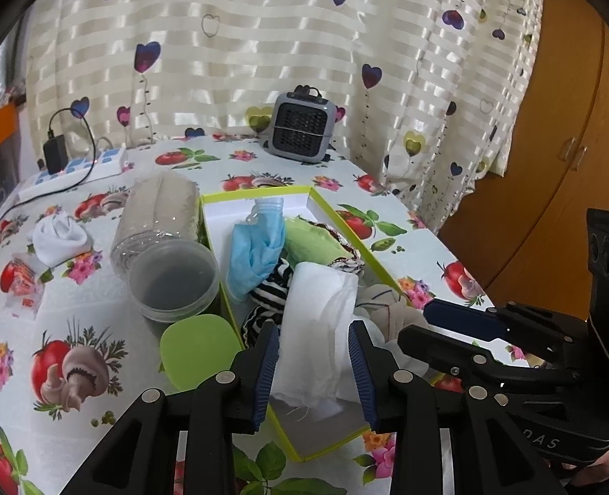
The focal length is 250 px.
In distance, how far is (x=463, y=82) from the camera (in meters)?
0.58

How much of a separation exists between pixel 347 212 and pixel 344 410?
0.28 meters

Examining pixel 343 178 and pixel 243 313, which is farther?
pixel 343 178

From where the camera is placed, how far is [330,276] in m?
0.18

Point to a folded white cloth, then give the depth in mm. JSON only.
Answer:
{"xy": [319, 321], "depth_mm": 151}

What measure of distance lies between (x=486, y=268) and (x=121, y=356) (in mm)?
1102

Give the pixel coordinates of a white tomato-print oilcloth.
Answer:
(86, 379)

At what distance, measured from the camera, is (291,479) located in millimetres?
119

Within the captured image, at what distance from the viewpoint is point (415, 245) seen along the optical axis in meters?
0.35

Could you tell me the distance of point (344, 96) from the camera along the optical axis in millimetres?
562

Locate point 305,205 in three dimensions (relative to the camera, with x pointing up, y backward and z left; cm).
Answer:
(5.9, -35.6, -0.2)

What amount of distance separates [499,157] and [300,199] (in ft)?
2.77

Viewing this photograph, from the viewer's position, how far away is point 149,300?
5.51 inches

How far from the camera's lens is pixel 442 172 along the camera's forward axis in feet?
2.66

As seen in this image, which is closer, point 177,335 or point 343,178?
point 177,335

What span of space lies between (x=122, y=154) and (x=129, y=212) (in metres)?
0.28

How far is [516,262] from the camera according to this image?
0.70 metres

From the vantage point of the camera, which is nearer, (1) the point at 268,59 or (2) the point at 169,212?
(2) the point at 169,212

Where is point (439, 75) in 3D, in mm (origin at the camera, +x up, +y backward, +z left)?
(475, -501, -359)

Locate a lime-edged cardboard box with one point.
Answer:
[336,226]
